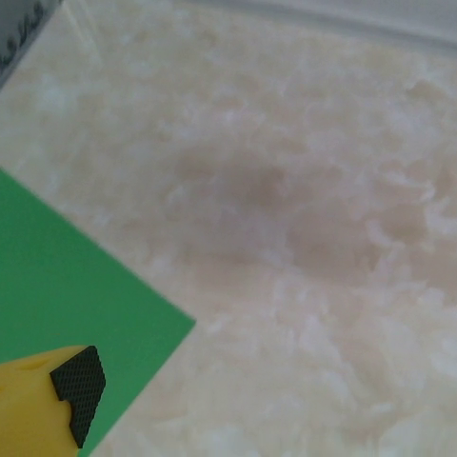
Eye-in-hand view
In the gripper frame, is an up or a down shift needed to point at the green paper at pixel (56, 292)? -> Down
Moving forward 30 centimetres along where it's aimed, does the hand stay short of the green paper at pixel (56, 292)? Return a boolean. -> False
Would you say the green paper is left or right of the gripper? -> left
